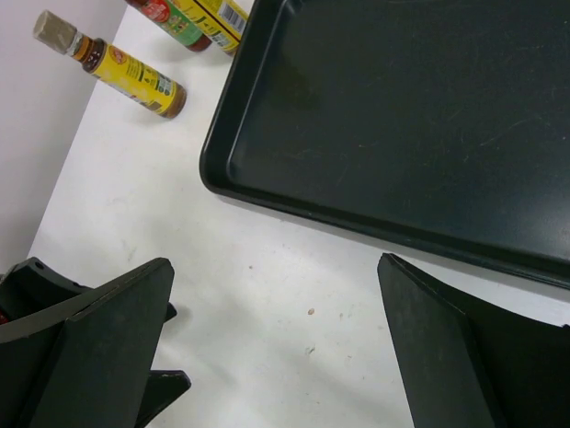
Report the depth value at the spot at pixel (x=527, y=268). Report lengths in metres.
0.182 m
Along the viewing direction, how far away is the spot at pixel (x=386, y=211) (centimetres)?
25.2 cm
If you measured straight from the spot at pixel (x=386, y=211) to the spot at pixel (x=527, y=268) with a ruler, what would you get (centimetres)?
9.3 cm
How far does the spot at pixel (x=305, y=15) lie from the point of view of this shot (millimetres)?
348 mm
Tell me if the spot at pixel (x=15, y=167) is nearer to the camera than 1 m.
yes
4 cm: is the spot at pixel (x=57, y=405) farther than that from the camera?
yes
